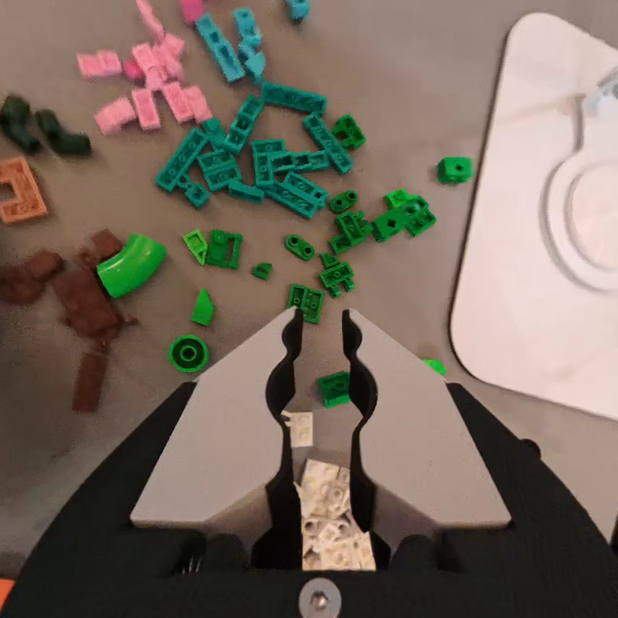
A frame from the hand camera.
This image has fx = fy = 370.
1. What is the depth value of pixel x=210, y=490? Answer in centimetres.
Roughly 6.6 cm.
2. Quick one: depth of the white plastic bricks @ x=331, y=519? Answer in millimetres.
164 mm or so.
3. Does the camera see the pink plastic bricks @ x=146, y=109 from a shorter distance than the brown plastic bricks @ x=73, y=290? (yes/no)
no
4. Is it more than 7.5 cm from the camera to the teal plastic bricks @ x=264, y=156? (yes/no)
yes
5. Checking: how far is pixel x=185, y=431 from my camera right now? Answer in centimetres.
It's roughly 8.0 cm from the lens.
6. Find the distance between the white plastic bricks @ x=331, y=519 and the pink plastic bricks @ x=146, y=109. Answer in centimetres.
It's about 20.4 cm.
